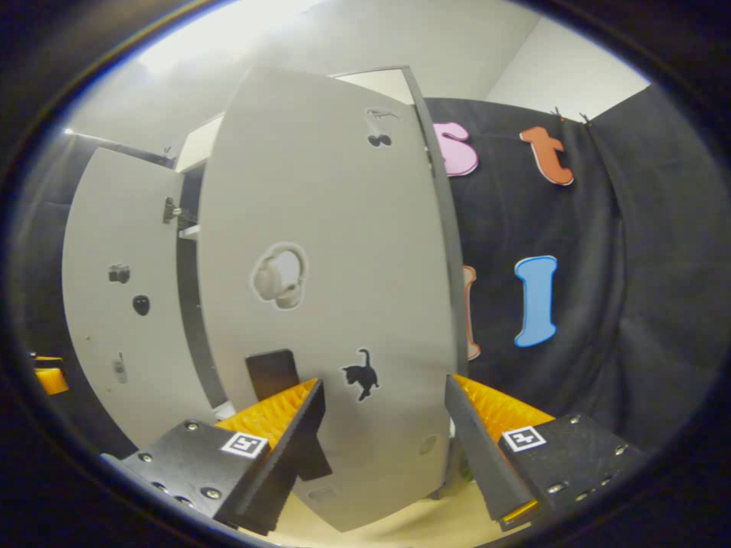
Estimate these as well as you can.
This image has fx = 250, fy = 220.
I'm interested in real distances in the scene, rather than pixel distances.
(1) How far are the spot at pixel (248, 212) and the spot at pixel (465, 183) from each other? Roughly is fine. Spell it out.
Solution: sixty-five centimetres
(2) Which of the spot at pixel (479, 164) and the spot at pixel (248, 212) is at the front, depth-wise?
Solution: the spot at pixel (248, 212)
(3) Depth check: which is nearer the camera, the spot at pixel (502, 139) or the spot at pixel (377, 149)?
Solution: the spot at pixel (377, 149)
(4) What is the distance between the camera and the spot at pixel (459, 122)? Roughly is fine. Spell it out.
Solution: sixty-four centimetres
